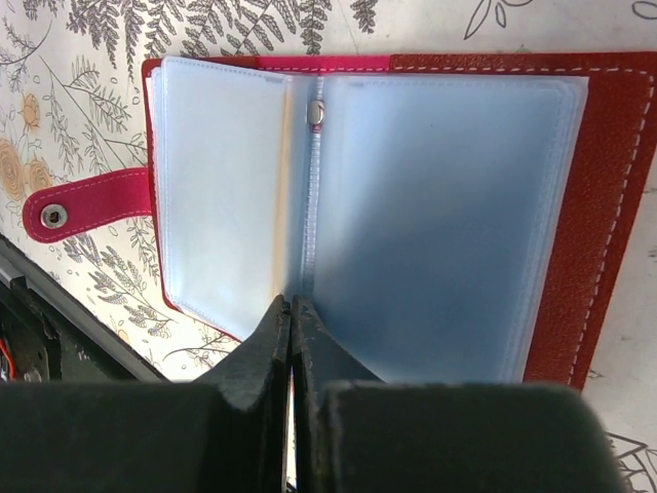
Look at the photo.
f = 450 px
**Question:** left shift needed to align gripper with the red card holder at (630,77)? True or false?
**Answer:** false

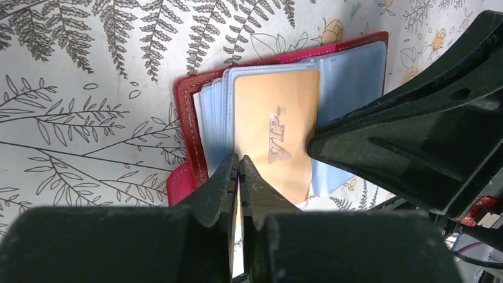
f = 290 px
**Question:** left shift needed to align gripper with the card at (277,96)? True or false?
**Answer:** false

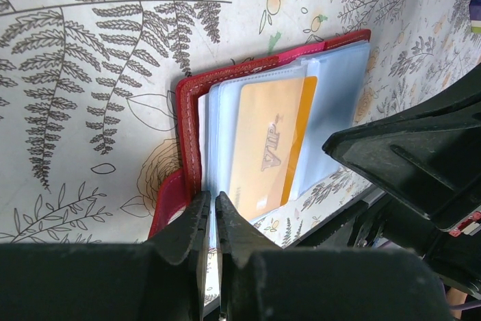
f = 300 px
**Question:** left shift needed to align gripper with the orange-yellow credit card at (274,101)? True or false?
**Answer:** false

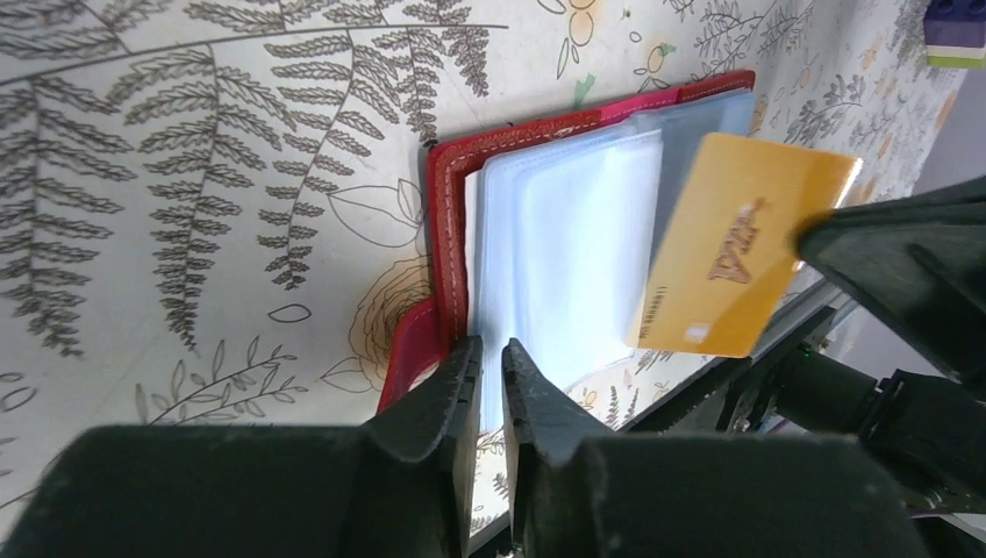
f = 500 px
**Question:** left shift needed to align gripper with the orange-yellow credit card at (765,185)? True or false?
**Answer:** false

